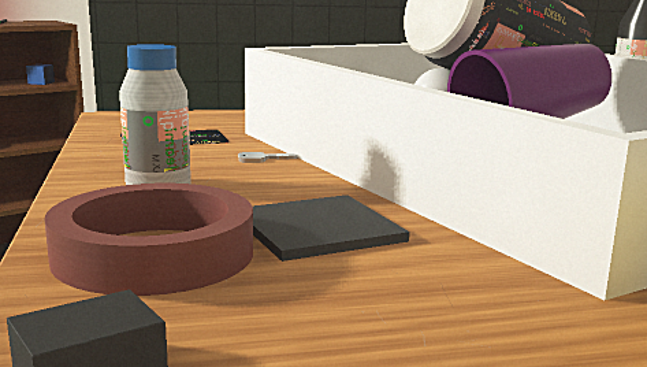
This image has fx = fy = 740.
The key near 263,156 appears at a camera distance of 22.5 inches.
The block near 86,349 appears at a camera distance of 9.7 inches.
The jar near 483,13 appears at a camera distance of 20.8 inches.
